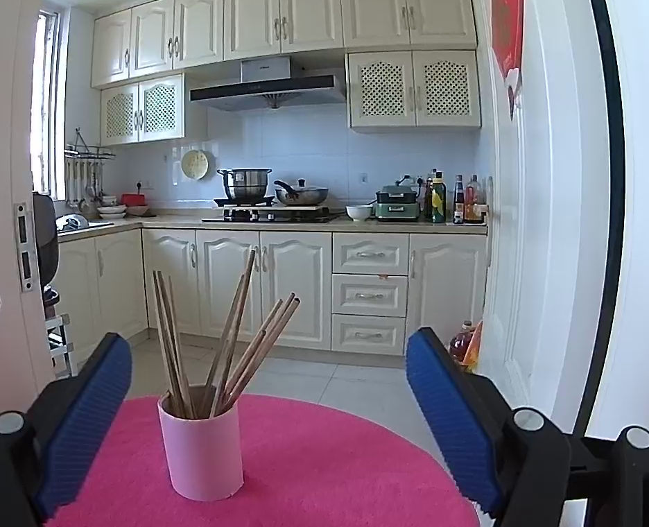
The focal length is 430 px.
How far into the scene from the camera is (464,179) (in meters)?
2.294

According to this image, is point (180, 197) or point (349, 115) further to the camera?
point (180, 197)

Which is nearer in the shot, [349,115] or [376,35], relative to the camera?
[376,35]

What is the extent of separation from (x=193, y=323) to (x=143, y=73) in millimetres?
1721

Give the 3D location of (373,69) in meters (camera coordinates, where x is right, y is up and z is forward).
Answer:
(0.306, 1.104, 2.286)

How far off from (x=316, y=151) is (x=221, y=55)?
870 mm

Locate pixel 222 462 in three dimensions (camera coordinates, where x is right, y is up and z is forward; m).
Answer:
(-0.096, -0.204, 0.393)

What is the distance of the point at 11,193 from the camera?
1.707 ft

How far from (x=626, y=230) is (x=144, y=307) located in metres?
2.710

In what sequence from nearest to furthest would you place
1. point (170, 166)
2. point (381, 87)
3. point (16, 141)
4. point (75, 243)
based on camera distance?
1. point (16, 141)
2. point (75, 243)
3. point (381, 87)
4. point (170, 166)

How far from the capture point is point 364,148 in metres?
2.625

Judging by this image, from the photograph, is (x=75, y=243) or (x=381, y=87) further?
(x=381, y=87)

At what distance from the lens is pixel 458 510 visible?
1.234 ft

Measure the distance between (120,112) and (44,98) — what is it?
0.594 meters

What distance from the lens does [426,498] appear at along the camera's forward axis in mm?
401

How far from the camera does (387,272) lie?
2246 mm

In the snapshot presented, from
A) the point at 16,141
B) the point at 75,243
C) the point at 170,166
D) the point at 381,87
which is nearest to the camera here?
the point at 16,141

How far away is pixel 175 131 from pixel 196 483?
8.819ft

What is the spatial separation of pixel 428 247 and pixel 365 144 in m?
0.842

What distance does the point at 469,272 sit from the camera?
2.146m

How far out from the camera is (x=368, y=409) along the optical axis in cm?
190.6

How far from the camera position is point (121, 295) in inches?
94.15

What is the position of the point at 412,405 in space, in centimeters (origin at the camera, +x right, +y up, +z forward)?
(42.7, -67.0, 192.4)
